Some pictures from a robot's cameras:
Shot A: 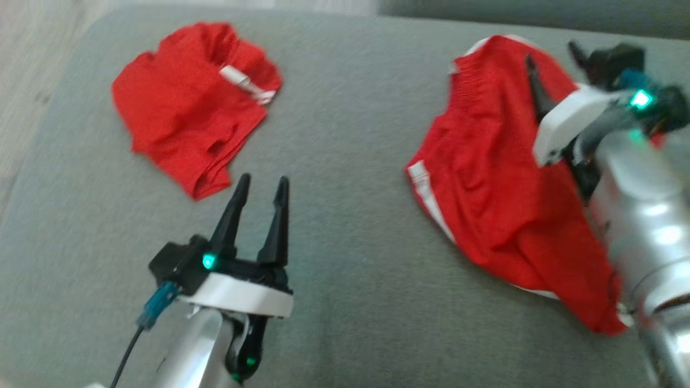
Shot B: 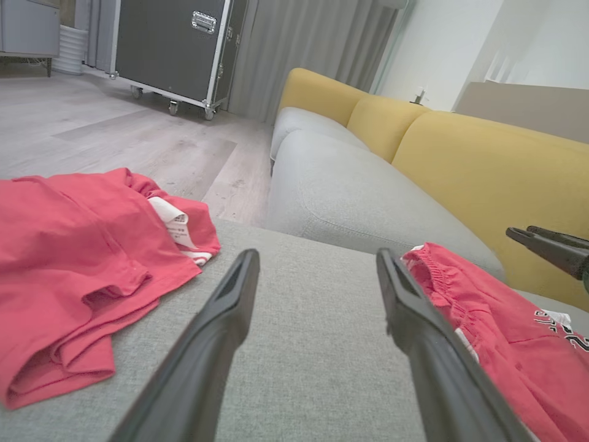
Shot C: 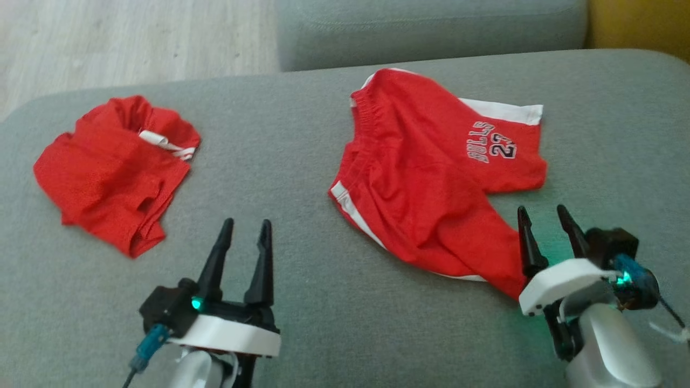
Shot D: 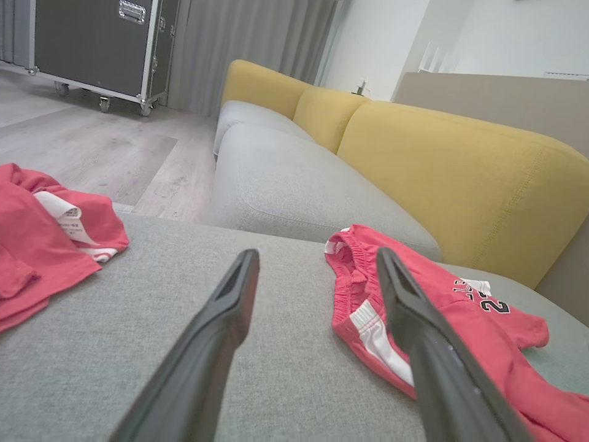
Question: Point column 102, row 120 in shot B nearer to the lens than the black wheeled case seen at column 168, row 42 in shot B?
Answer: yes

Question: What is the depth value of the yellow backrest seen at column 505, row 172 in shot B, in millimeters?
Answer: 840

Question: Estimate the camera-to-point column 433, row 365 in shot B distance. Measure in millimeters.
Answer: 62

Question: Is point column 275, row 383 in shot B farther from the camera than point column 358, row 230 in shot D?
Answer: no

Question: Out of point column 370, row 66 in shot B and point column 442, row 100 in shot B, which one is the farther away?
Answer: point column 370, row 66 in shot B

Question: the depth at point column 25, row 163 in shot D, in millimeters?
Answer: 1191

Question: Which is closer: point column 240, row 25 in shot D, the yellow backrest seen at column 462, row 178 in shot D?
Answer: yellow backrest seen at column 462, row 178 in shot D

